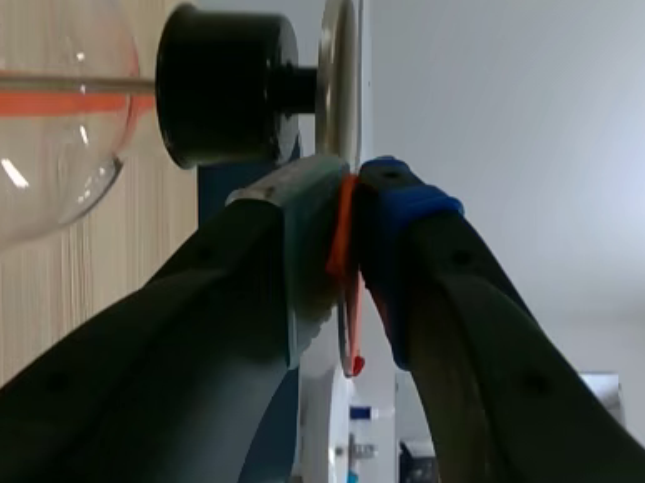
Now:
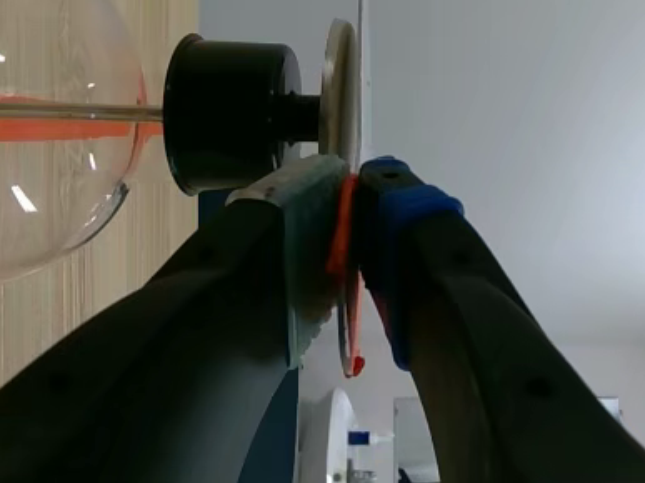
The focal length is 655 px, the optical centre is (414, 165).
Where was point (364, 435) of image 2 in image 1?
[365, 410]
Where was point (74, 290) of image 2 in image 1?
[72, 265]
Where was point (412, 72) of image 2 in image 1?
[412, 49]
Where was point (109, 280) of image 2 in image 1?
[108, 257]
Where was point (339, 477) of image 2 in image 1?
[340, 451]
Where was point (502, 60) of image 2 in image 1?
[503, 37]
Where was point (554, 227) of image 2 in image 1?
[554, 204]
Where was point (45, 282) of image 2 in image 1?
[43, 258]
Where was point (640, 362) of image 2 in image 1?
[639, 338]
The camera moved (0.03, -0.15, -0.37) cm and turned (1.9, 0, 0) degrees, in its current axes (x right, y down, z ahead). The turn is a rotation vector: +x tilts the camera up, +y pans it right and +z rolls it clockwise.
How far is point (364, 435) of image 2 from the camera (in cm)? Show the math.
In image 1: (365, 410)
Lens distortion: small
Corrected for the turn = (365, 410) rotated by (-1.9, 0, 0) degrees = (364, 435)
Parallax in x = 364 - 364 = 0 px, too small to triangulate
Estimated depth ~ 265.2 cm
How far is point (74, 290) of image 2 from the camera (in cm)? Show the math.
In image 1: (72, 265)
Lens distortion: small
Corrected for the turn = (72, 265) rotated by (-1.9, 0, 0) degrees = (70, 287)
Parallax in x = 70 - 74 = -4 px, too small to triangulate
Estimated depth ~ 33.5 cm
